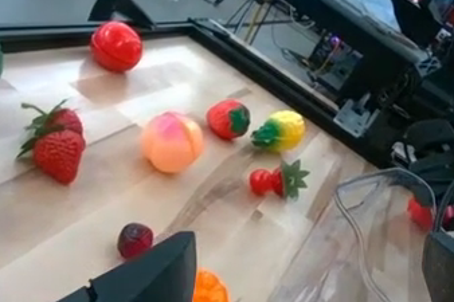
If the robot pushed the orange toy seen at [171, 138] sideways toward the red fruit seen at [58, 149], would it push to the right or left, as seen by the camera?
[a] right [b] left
b
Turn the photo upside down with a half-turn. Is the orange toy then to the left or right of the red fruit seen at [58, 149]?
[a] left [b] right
a
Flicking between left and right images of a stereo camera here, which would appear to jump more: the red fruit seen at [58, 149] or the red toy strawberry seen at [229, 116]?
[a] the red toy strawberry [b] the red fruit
b
